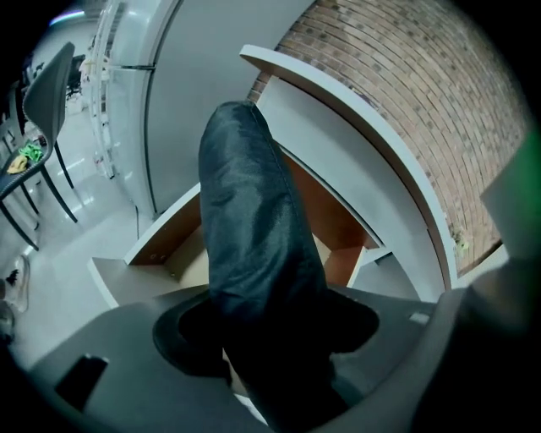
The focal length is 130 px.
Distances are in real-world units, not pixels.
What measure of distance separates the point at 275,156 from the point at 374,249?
243 millimetres

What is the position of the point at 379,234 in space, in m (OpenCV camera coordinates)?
(0.180, 0.025, 0.169)

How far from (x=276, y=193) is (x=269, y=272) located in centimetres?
4.7

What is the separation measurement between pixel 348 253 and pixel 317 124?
0.796ft

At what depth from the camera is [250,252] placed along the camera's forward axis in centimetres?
6.8

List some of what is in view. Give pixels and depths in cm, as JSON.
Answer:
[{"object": "open wooden drawer", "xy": [338, 228], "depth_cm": 23.0}]

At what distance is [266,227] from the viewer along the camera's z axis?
0.07 meters

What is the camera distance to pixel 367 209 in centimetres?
16.1

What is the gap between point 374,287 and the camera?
1.912 feet

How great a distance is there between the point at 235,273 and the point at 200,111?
24.38 inches

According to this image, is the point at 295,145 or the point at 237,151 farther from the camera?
the point at 295,145

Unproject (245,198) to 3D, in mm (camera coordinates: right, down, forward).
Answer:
(-14, -12, 74)

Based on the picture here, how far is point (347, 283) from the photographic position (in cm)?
18.8

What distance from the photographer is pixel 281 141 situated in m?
0.17

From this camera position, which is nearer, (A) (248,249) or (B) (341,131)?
(A) (248,249)

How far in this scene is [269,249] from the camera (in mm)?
69

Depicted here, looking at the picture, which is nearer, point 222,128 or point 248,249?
point 248,249

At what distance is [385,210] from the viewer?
0.480 ft
